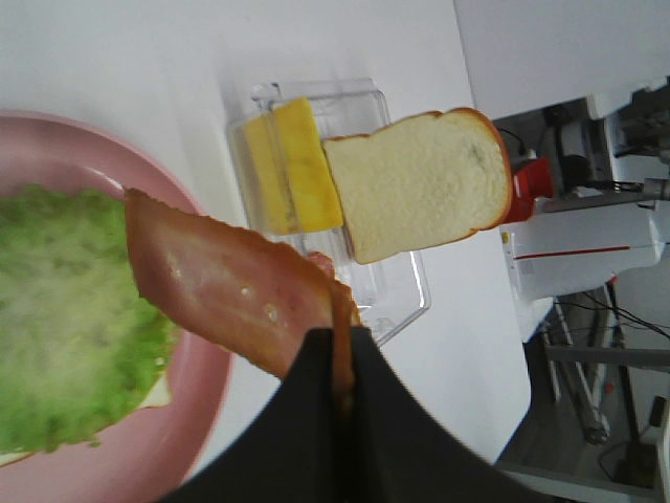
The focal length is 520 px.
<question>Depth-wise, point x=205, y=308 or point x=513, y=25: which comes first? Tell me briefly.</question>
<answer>Closer: point x=205, y=308</answer>
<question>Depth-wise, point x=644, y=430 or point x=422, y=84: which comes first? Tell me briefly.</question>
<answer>Closer: point x=422, y=84</answer>
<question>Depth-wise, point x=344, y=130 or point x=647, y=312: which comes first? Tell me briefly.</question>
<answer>Closer: point x=344, y=130</answer>
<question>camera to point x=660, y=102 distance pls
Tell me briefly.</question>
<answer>It's 309.2 centimeters away.</answer>
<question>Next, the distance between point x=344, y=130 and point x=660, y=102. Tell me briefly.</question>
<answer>Best guess: 335.7 centimeters.</answer>
